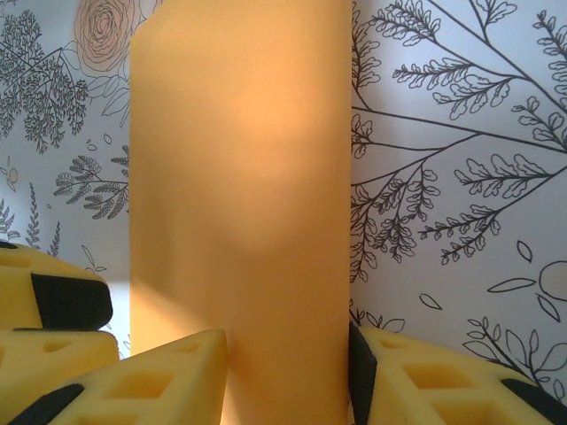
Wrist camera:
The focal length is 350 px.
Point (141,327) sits 12.7 cm from the camera.
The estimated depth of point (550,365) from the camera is 7.5 cm.
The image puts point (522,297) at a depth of 7.7 cm.
